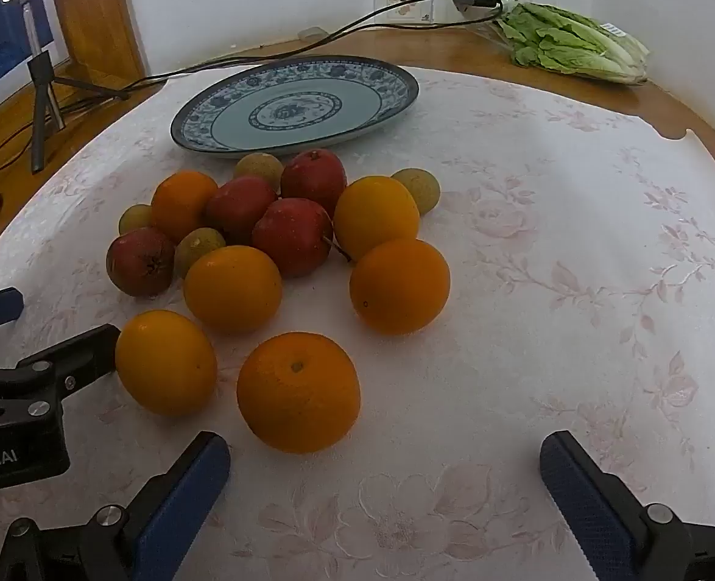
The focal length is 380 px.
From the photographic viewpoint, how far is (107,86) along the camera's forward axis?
0.38 metres

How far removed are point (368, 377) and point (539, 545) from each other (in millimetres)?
81

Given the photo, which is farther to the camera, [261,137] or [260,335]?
[261,137]

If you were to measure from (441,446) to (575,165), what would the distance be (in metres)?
0.20

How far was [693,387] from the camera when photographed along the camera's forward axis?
4.19 inches

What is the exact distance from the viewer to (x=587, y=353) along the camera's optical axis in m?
0.12

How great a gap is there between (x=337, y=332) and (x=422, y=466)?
5.7 cm

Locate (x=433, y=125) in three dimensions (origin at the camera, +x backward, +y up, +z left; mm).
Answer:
(-233, 113, -49)

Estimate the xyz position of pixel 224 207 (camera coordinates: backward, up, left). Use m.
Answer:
(-0.148, 0.035, 0.056)

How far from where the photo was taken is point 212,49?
42.2 cm

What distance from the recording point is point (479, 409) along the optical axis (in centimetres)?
11.5

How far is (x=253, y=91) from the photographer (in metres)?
0.28

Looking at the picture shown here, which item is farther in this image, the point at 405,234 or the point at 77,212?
the point at 77,212

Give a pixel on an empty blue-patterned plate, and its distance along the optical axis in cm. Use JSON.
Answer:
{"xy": [239, 126], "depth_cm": 24.2}

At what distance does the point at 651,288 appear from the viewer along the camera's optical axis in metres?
0.14

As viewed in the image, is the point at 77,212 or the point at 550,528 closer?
the point at 550,528

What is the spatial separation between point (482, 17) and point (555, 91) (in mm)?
285

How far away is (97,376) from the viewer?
11.6 cm
